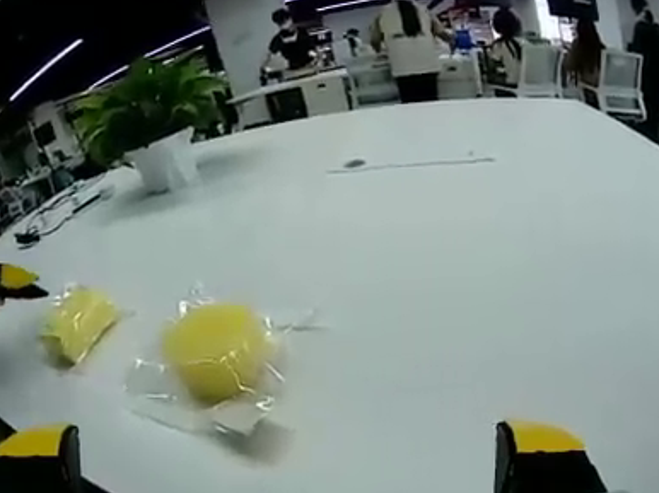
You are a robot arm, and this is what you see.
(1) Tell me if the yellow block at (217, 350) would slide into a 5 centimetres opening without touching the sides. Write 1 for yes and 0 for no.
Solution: 0
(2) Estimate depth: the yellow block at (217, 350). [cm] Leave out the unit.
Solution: 25.2
